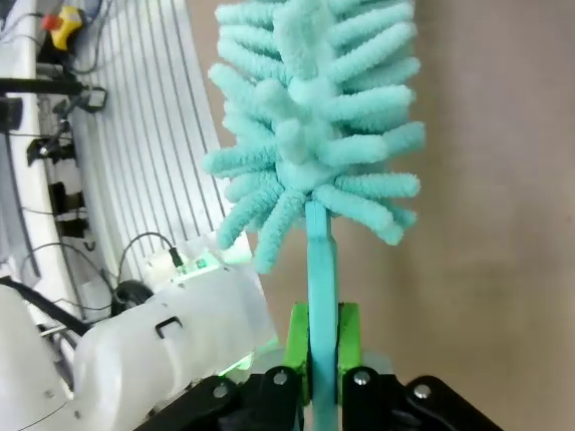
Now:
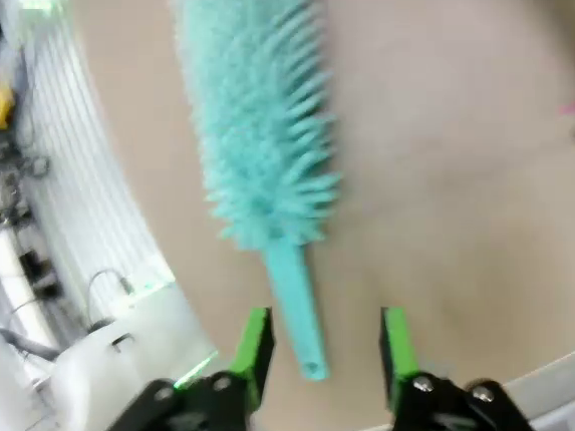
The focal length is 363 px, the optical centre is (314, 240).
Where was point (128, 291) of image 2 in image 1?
[176, 263]
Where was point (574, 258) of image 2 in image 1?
out of view
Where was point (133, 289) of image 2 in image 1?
[182, 262]
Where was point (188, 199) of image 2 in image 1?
hidden
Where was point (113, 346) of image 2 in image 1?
[157, 329]
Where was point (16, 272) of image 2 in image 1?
[43, 208]
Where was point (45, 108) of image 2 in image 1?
[115, 37]
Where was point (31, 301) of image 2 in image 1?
[54, 243]
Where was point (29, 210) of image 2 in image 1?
[72, 144]
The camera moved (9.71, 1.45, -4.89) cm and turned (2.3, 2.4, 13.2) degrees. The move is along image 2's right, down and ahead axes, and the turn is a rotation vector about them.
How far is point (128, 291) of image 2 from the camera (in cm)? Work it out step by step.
In image 1: (176, 263)
Lens distortion: too large to triangulate
Depth ≈ 55.6 cm
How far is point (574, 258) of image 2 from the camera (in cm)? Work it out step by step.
In image 1: out of view, so can't triangulate
Depth ≈ 23.7 cm
